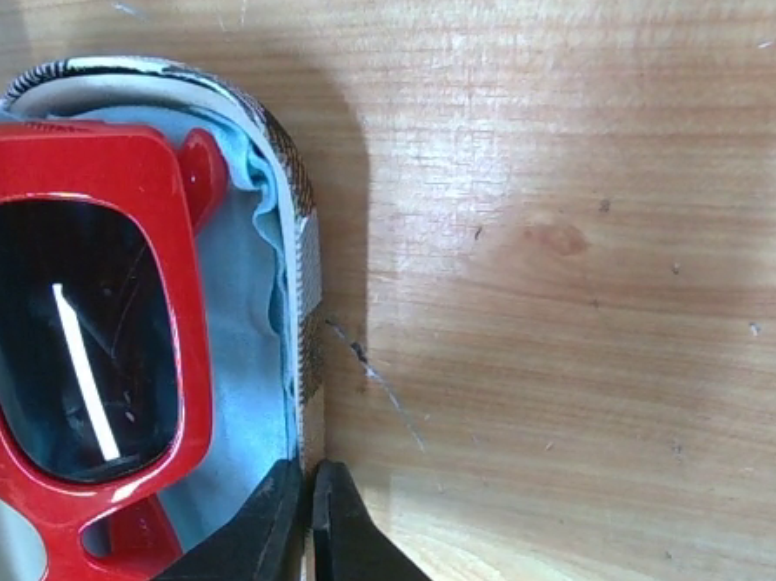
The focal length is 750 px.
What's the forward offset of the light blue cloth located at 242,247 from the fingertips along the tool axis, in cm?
1.6 centimeters.
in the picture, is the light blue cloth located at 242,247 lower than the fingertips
No.
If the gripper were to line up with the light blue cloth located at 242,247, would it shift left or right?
Left.
